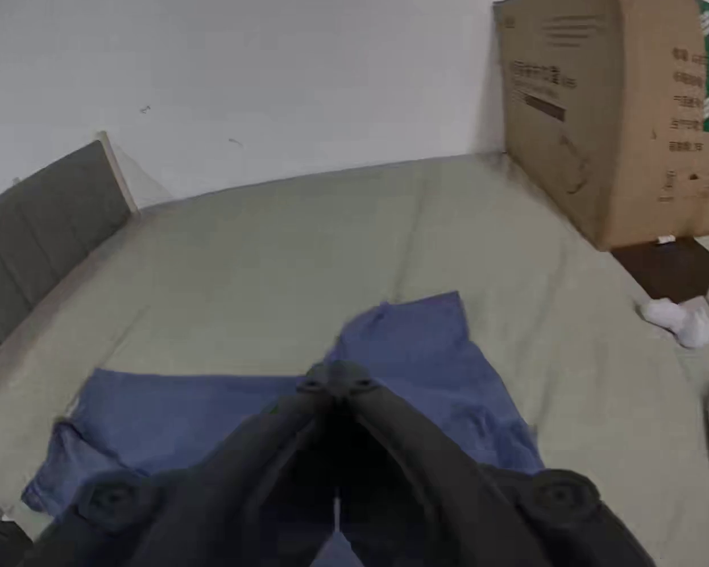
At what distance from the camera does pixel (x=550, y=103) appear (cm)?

The depth of pixel (x=550, y=103) is 57.2 centimetres.

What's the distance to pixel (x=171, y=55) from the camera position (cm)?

The estimated depth of pixel (x=171, y=55) from the camera is 79.2 centimetres.

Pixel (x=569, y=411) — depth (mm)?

Pixel (x=569, y=411) appears at a camera distance of 311 millimetres.

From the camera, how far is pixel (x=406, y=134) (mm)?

In camera coordinates, pixel (x=406, y=134) has a depth of 959 millimetres.

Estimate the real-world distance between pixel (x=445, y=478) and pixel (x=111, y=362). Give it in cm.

Between pixel (x=445, y=478) and pixel (x=111, y=362), the distance is 63.4 centimetres.

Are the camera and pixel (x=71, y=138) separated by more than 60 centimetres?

yes

